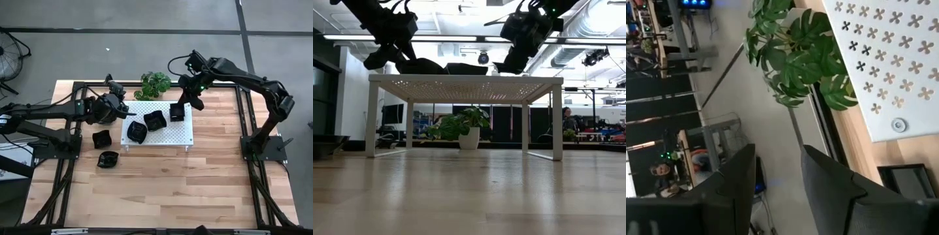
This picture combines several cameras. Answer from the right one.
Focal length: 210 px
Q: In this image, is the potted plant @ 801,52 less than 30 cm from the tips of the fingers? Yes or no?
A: Yes.
